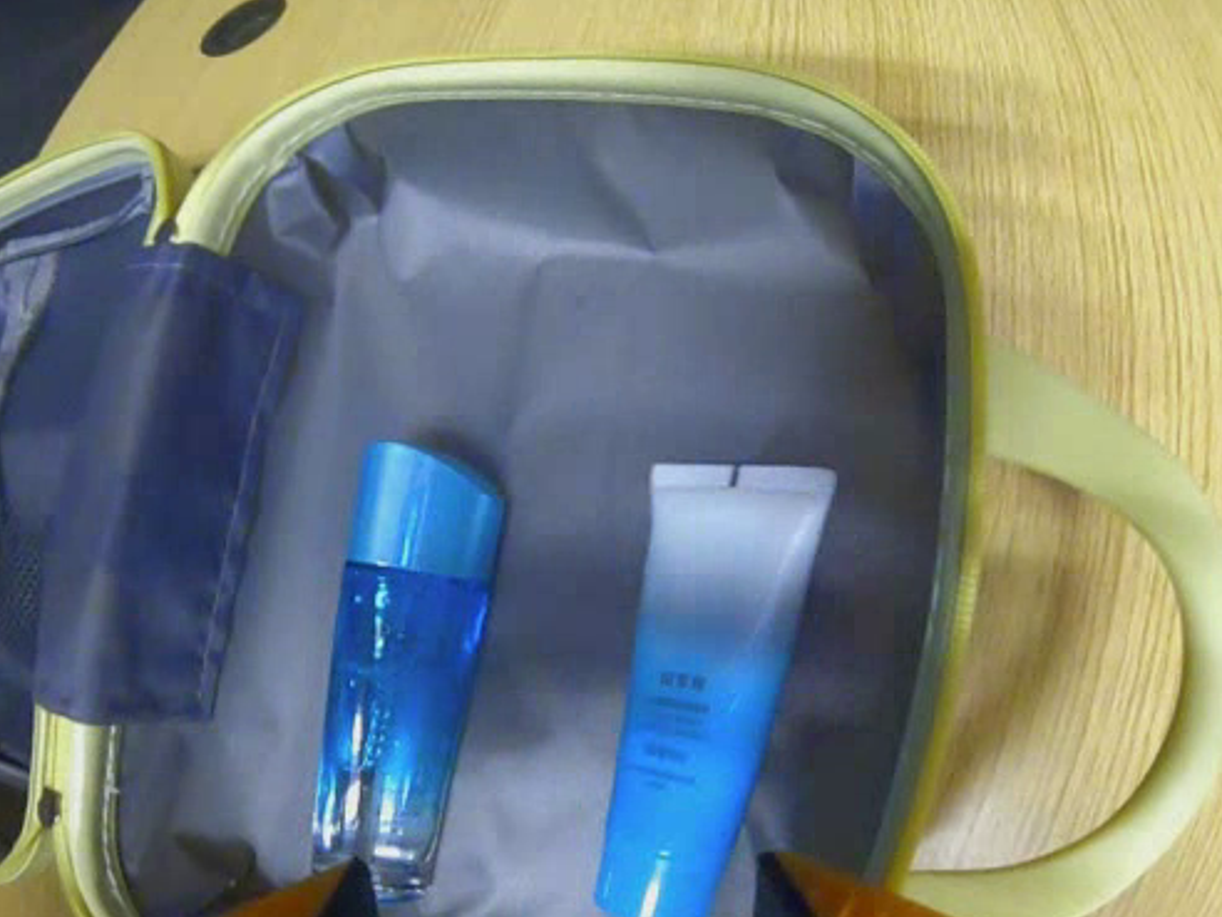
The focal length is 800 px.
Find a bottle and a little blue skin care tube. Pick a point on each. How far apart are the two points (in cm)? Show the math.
Bottle: at (430, 510), depth ≈ 21.1 cm
Little blue skin care tube: at (728, 518), depth ≈ 18.6 cm
Gap across the image ≈ 7.4 cm
Depth gap = 21.1 − 18.6 = 2.5 cm
Distance = √(gap across the image² + depth gap²) = √(7.4² + 2.5²) = 7.8 cm
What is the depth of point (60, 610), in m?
0.195
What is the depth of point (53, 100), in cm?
46.4
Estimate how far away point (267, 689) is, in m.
0.243
